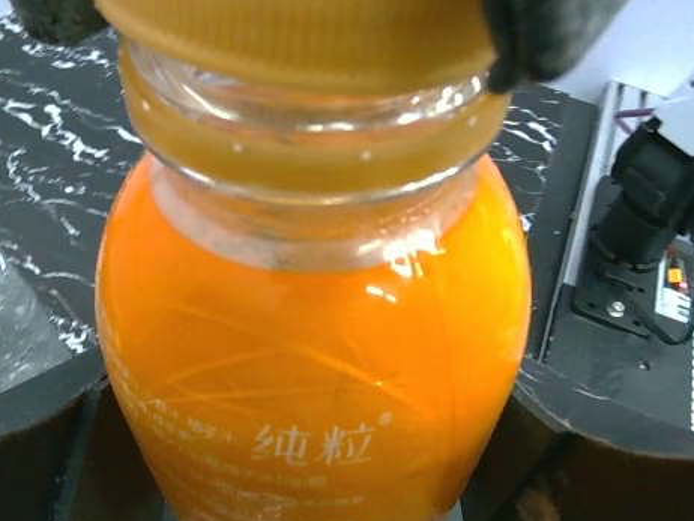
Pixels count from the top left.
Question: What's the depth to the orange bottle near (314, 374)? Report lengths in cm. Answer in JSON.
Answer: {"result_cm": 6}

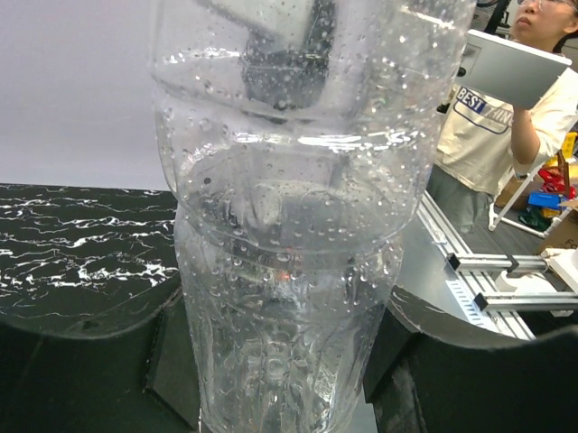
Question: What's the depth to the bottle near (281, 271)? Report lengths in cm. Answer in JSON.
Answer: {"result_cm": 8}

